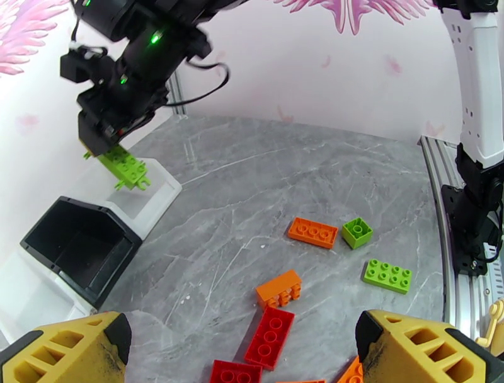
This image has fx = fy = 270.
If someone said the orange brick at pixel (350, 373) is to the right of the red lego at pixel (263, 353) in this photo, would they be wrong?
No.
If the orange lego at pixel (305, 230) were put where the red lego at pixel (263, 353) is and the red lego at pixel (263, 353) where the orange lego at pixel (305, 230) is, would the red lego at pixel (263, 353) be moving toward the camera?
No.
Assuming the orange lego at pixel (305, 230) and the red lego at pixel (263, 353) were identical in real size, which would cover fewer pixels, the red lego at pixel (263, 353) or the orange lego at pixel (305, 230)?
The orange lego.
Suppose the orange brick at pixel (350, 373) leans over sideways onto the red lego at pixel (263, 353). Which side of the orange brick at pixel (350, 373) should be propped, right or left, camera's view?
Left.
